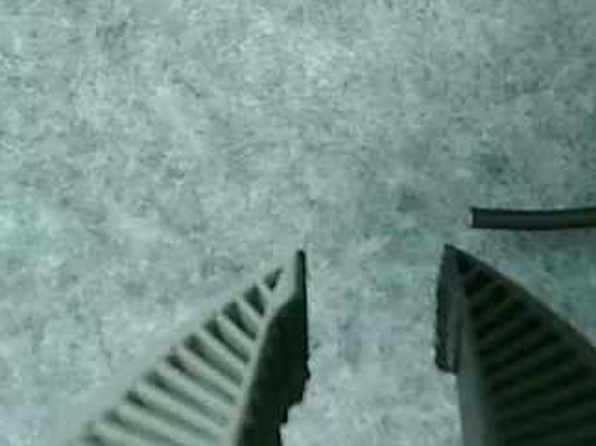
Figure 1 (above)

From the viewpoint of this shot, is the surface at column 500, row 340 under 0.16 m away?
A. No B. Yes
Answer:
B. Yes
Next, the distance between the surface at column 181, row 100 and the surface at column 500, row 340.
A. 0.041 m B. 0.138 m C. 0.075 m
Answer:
C. 0.075 m
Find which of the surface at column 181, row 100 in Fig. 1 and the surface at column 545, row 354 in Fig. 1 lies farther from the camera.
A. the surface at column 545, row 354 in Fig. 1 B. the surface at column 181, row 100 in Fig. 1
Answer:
B. the surface at column 181, row 100 in Fig. 1
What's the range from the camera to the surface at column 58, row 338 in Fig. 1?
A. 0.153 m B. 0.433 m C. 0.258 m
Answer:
A. 0.153 m
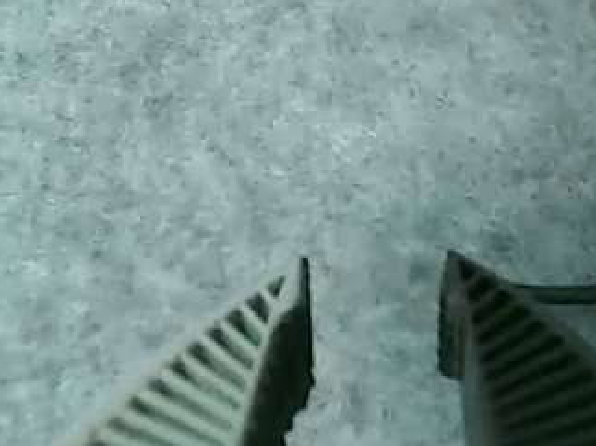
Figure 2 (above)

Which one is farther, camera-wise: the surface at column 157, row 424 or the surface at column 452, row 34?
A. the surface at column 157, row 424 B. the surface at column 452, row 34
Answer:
B. the surface at column 452, row 34
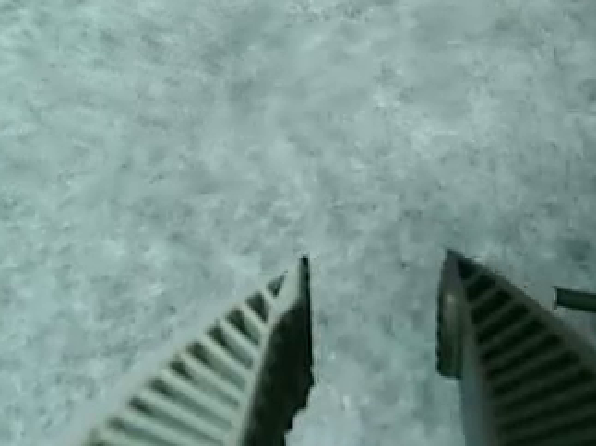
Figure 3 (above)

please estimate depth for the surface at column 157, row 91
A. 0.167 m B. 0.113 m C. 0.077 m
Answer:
A. 0.167 m
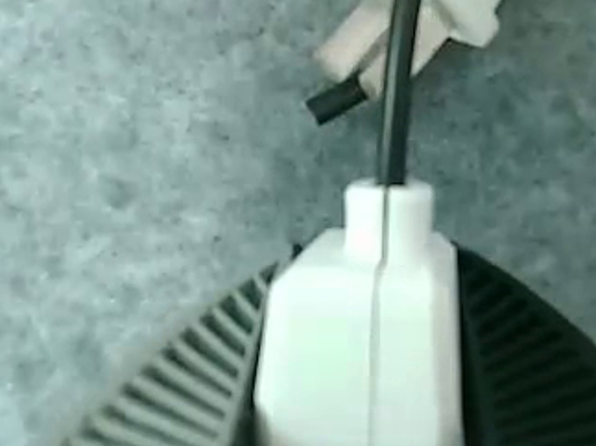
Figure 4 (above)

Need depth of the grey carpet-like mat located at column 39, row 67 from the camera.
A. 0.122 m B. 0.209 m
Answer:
A. 0.122 m
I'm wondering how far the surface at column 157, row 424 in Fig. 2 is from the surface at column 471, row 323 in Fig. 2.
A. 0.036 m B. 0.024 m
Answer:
A. 0.036 m
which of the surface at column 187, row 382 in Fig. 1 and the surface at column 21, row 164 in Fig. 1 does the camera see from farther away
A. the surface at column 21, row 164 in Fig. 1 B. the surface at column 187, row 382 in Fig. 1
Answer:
A. the surface at column 21, row 164 in Fig. 1
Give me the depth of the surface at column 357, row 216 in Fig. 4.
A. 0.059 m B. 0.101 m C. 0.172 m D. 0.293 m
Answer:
B. 0.101 m
